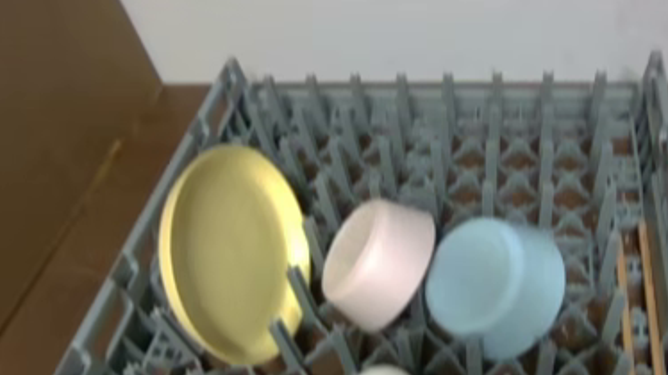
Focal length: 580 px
Question: Which is farther away in this picture, the spot at (417, 240) or the spot at (645, 97)?
[A] the spot at (417, 240) [B] the spot at (645, 97)
Answer: [B] the spot at (645, 97)

Question: Please report the distance between the lens and the spot at (479, 324).
[A] 426 mm [B] 804 mm
Answer: [A] 426 mm

Question: How much distance separates the camera from the spot at (245, 209)?
[A] 373 mm [B] 263 mm [C] 186 mm [D] 528 mm
Answer: [D] 528 mm

Question: Which object, the spot at (252, 65) or the spot at (25, 4), has more distance to the camera?
[A] the spot at (25, 4) [B] the spot at (252, 65)
Answer: [B] the spot at (252, 65)

